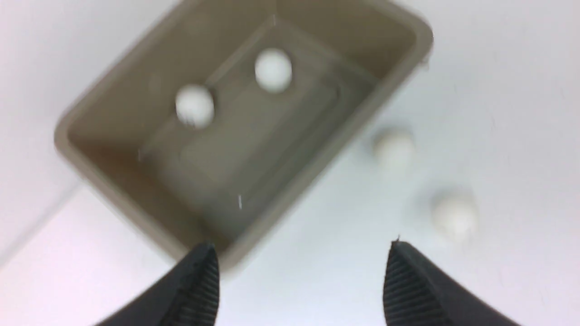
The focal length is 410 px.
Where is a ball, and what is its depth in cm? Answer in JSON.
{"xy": [273, 61], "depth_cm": 43.1}
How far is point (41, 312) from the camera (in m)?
0.425
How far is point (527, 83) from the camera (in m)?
0.426
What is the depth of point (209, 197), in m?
0.432
